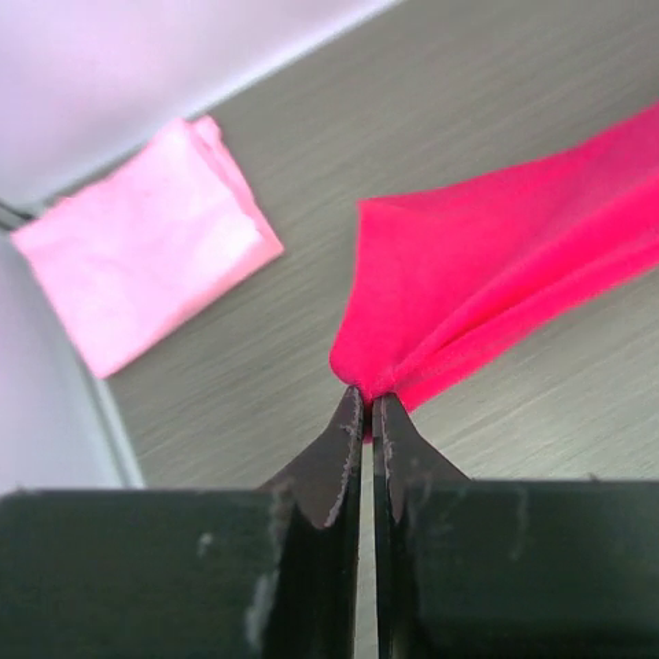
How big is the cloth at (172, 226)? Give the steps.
Physical span ≈ 24.6 cm
Edges: (54, 309), (243, 177)
Apparent span = √((243 - 54)² + (309 - 177)²) = 231 px
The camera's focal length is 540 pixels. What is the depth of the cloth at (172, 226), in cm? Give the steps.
Depth = focal length · physical span / apparent span = 540 · 24.6 / 231 = 57.5 cm
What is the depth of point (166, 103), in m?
0.629
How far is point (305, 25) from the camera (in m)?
0.621
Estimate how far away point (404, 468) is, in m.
0.090
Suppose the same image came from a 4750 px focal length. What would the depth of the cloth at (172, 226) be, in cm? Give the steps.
Depth = focal length · physical span / apparent span = 4750 · 24.6 / 231 = 505.8 cm
